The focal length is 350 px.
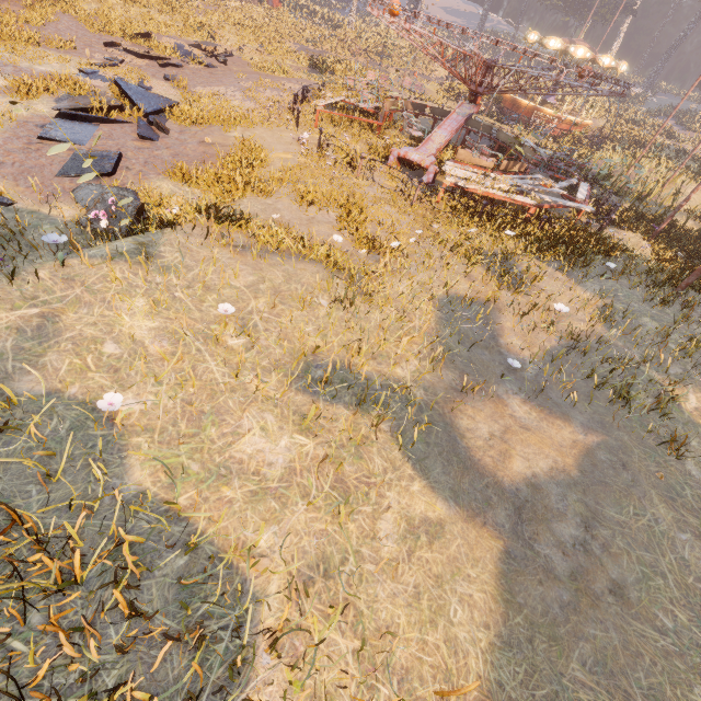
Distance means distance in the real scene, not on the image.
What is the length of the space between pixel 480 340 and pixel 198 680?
6089 millimetres

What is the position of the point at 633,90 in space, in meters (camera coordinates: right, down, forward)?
(40.42, -37.13, 50.03)

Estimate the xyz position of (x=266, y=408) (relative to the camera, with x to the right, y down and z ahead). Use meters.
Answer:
(-0.97, 0.66, 4.04)

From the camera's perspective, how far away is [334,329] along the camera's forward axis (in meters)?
5.49

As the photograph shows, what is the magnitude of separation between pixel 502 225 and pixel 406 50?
44.6 meters

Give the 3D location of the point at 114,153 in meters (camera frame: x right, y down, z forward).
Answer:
(-6.04, -5.03, 8.97)

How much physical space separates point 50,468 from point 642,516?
649cm

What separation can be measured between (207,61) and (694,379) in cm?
2411

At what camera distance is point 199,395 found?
3.87m

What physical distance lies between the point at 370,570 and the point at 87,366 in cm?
353

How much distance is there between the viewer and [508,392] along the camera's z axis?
581 cm

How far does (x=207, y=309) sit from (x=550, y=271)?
8.29 metres

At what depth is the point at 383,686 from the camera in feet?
8.54

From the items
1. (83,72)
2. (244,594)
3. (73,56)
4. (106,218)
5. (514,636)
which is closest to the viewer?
(244,594)

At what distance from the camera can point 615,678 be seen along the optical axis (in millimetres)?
3035

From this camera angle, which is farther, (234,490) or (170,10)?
(170,10)

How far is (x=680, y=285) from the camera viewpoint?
887 centimetres

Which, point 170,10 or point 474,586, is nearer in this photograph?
point 474,586

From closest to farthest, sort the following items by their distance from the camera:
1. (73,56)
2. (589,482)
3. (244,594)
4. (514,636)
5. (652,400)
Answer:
(244,594), (514,636), (589,482), (652,400), (73,56)

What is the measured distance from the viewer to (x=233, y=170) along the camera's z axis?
9.45 metres

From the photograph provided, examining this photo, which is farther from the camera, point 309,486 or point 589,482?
point 589,482

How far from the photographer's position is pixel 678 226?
16531mm

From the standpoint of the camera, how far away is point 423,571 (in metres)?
3.27
